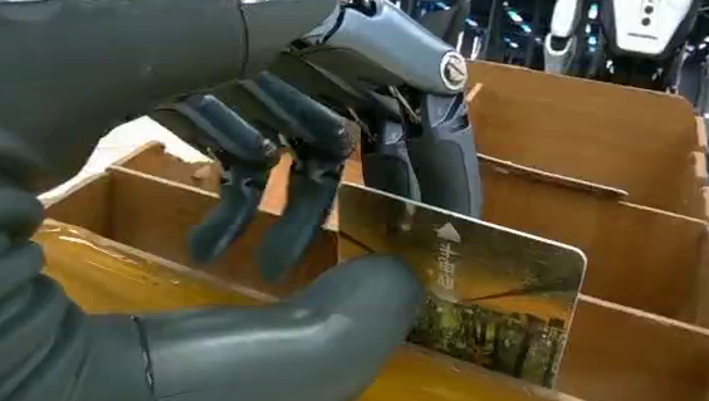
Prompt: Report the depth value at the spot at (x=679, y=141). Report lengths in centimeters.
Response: About 21.5 centimeters from the camera.

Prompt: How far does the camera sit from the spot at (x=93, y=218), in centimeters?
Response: Roughly 19.3 centimeters.

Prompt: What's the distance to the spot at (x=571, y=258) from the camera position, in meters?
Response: Maybe 0.109 meters.

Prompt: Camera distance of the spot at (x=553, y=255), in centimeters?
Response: Its depth is about 11.1 centimeters.

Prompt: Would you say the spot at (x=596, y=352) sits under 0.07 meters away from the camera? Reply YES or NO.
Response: NO

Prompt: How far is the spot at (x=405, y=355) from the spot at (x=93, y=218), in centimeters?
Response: They're about 12.5 centimeters apart.

